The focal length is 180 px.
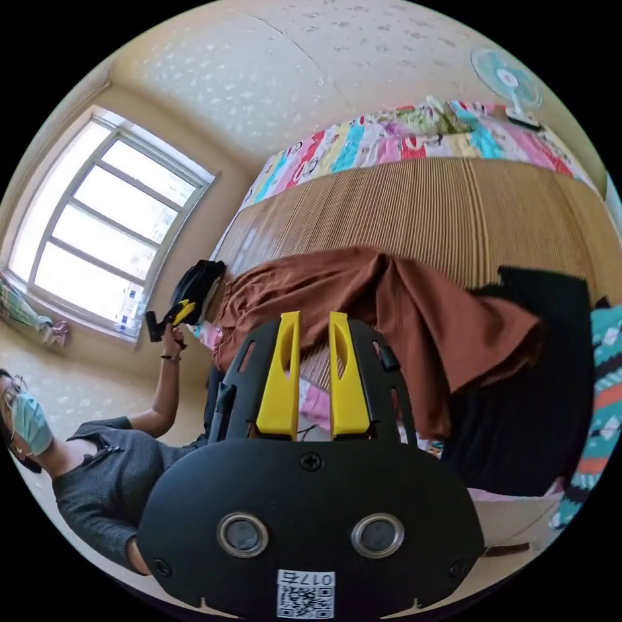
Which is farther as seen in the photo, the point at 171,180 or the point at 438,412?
the point at 171,180

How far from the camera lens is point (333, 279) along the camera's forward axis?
48.0cm

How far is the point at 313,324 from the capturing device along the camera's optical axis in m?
0.473

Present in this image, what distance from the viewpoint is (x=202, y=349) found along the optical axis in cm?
180.9

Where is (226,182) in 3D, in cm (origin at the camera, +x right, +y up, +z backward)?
(-89.4, 137.2, -159.1)

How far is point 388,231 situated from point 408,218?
0.234ft

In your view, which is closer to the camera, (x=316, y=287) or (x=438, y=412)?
(x=438, y=412)

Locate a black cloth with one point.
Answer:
[523,392]

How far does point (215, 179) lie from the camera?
59.60 inches

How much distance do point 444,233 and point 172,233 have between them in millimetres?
2079

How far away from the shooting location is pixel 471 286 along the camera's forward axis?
0.303m

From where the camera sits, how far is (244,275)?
0.740 m

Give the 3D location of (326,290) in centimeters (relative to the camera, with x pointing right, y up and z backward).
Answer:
(4.1, 5.5, -48.6)

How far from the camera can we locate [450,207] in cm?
37.8

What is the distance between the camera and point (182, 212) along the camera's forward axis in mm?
1469

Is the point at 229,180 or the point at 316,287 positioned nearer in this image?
the point at 316,287

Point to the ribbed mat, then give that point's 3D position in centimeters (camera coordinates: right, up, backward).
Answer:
(423,206), at (31.8, 29.9, -42.4)

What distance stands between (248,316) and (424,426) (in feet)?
1.794

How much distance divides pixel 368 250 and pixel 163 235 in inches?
78.44
